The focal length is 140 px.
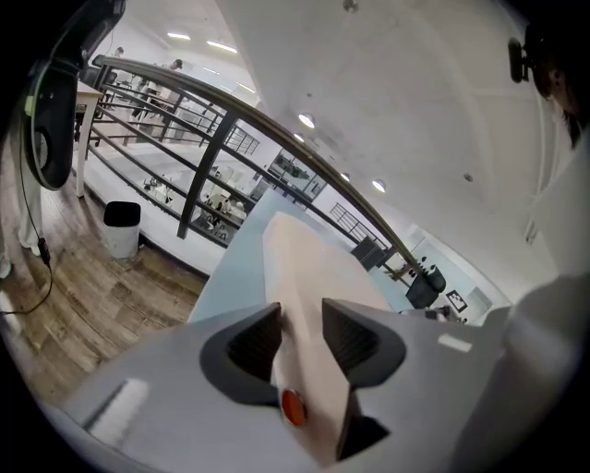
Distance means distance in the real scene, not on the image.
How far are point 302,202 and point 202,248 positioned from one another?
801 millimetres

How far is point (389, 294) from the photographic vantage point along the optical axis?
1.923ft

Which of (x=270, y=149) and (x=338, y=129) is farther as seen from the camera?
(x=270, y=149)

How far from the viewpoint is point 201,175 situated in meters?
0.633

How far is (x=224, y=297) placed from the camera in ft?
0.430

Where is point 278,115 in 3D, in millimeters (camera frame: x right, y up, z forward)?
(-744, 5266, 4877)

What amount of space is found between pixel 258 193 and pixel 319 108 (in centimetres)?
496.5

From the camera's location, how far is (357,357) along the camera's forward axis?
6.4cm

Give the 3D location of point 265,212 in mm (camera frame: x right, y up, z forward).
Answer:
(-80, 67, 368)

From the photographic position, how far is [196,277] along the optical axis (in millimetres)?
820

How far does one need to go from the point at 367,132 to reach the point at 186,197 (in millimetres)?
4738

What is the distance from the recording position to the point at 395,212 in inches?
183.33

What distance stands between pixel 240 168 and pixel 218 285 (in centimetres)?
753.1

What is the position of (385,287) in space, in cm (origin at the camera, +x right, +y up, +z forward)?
(47.7, -27.3, 63.1)

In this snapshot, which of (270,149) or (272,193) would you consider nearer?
(272,193)

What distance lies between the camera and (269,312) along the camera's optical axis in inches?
3.70

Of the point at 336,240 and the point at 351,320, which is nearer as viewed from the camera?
the point at 351,320

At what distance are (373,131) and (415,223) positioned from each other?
3183 millimetres

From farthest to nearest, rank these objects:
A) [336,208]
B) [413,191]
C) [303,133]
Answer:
[336,208]
[303,133]
[413,191]

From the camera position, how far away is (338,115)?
332.4 centimetres

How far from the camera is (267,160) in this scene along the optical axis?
6.113m

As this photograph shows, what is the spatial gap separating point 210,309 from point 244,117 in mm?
740

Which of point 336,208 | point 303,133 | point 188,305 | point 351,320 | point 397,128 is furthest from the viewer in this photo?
point 336,208
